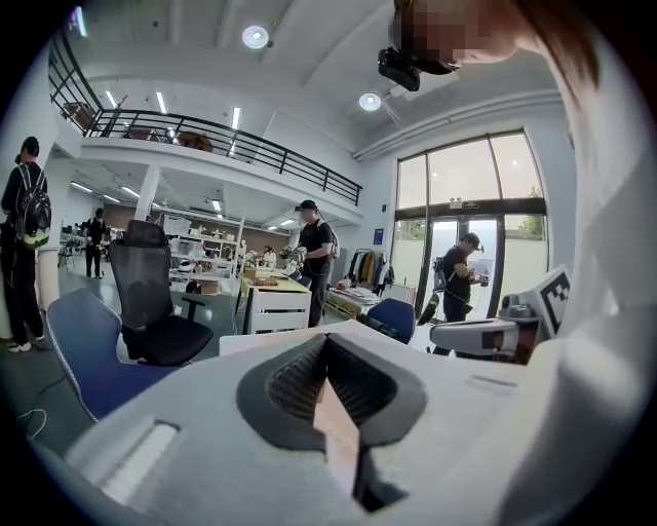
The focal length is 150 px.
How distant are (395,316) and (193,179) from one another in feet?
15.170

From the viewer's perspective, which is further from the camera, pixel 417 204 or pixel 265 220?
pixel 265 220

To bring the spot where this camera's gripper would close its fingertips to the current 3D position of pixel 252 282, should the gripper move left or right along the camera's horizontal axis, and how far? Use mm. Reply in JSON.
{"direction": "left", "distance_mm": 752}

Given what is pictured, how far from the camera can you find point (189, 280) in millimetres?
2523

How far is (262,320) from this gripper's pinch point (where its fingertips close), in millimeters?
863

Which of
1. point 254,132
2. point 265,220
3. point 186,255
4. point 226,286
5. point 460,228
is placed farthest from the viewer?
point 265,220

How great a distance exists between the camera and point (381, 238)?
4.046m

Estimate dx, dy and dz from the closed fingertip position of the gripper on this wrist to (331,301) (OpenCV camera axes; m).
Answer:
(0.085, 0.945, 3.380)

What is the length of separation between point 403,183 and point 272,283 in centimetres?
438.4

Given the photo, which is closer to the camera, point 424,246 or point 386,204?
point 424,246

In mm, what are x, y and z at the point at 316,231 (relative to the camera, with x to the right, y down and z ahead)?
(-124, -322, 1847)

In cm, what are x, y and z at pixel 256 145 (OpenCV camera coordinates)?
(-162.4, -259.3, 290.8)

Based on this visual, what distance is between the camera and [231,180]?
2.606 metres

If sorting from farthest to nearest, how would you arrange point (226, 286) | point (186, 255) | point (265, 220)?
1. point (265, 220)
2. point (226, 286)
3. point (186, 255)

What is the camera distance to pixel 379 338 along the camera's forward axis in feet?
2.214

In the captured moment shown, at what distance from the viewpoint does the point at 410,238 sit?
3.673 m

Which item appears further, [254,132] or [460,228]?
[254,132]

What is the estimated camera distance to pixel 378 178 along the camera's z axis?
4.349 metres

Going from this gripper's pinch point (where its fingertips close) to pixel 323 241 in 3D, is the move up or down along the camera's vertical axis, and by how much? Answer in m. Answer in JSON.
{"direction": "up", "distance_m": 0.244}

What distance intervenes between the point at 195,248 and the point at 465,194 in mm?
5814

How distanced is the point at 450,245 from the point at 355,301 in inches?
96.79

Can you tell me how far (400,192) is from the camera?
3.979 metres

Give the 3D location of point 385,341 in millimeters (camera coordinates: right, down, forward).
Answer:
(272, 389, 646)

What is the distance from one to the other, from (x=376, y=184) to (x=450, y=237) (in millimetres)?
2642

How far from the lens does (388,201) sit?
398.2cm

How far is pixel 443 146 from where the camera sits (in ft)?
9.612

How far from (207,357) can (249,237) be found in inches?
248.94
